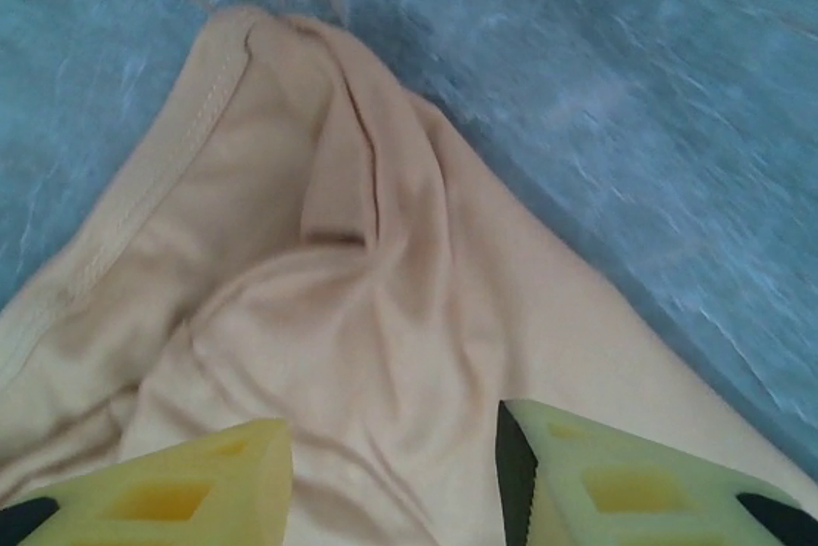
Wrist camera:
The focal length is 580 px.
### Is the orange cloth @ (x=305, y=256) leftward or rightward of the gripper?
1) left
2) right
1

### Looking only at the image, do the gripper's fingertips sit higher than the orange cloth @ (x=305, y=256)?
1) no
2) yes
1

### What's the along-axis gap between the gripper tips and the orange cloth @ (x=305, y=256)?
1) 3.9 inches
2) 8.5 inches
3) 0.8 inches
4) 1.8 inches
4

